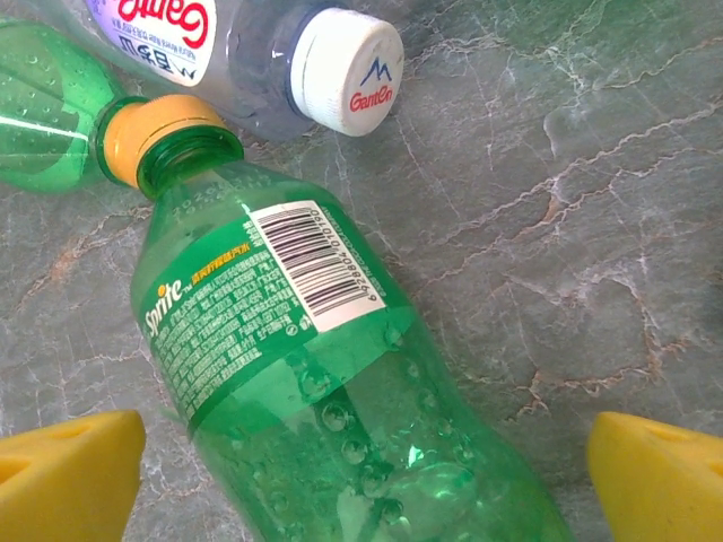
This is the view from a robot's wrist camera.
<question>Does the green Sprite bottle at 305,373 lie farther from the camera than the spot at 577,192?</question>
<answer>no</answer>
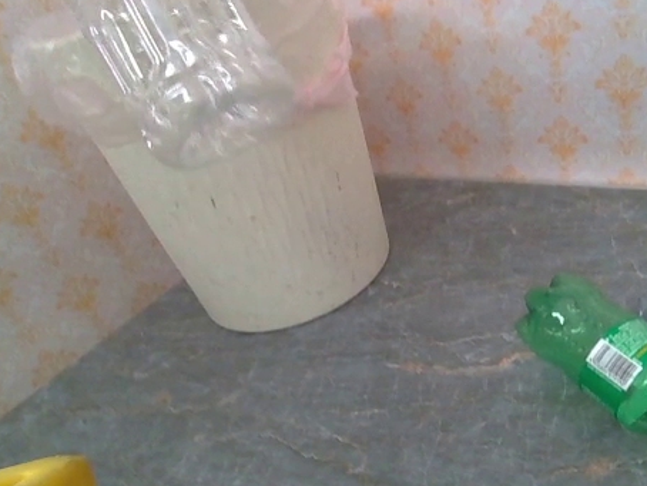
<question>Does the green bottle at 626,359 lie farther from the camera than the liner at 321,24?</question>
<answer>no</answer>
